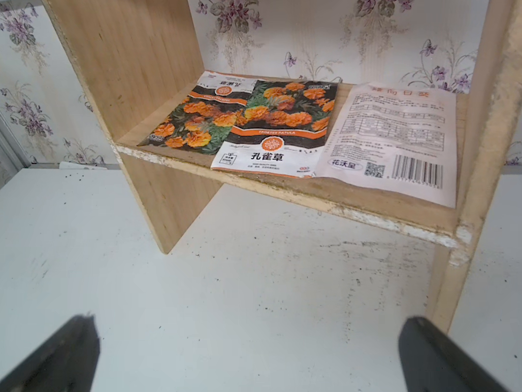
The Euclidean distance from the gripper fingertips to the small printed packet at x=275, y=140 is 265 millimetres.
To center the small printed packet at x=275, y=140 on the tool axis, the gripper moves 34 millimetres right and 63 millimetres down.
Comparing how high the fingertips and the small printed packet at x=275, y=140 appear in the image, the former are lower.
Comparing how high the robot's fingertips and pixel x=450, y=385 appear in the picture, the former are higher.
